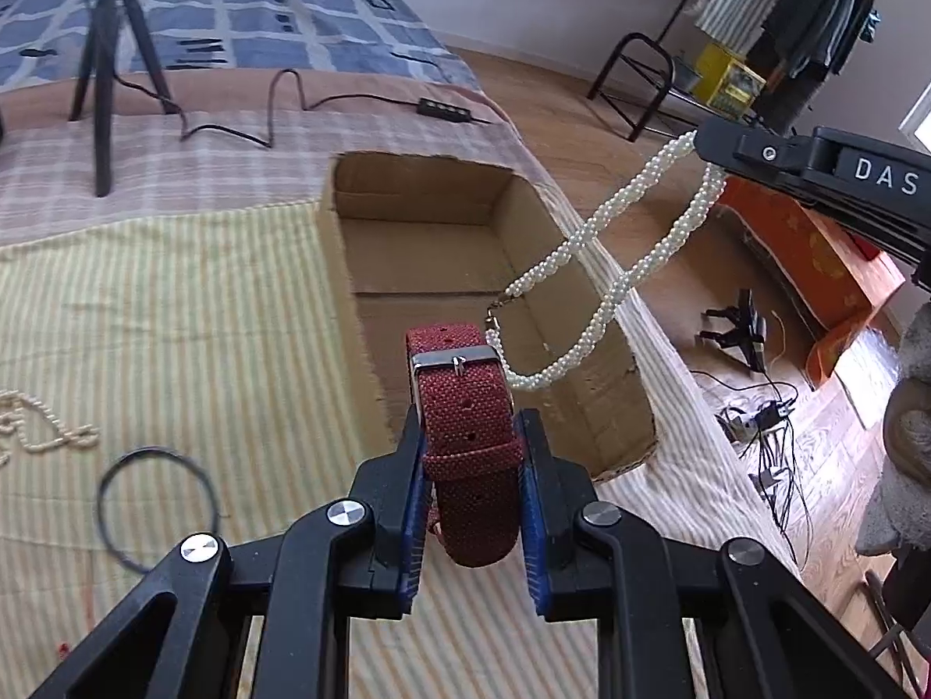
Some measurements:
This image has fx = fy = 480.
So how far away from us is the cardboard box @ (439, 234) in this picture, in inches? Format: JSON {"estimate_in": 15.8}
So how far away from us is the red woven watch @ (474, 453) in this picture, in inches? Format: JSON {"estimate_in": 3.7}
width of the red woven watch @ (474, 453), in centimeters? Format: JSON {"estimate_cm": 2.0}
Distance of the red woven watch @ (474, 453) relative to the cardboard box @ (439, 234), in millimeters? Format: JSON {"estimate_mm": 321}
